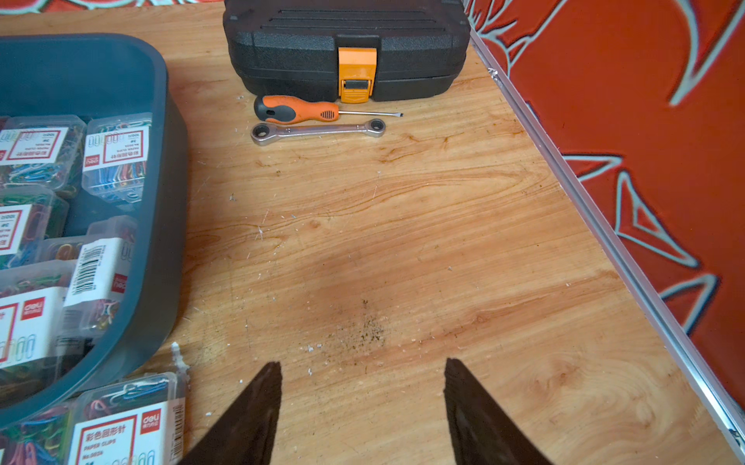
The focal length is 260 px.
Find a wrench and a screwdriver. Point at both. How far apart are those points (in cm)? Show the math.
Wrench: at (267, 133), depth ~ 26.7 cm
Screwdriver: at (278, 109), depth ~ 26.0 cm
Difference across the image ~ 2.4 cm
Depth difference = 26.7 - 26.0 = 0.7 cm
Distance = sqrt(difference across the image**2 + depth difference**2) = sqrt(2.4**2 + 0.7**2) = 2.5 cm
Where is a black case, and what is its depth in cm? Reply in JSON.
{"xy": [285, 36], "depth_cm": 23.4}
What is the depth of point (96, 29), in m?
0.314
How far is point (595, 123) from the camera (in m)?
0.321
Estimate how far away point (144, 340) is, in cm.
15.6
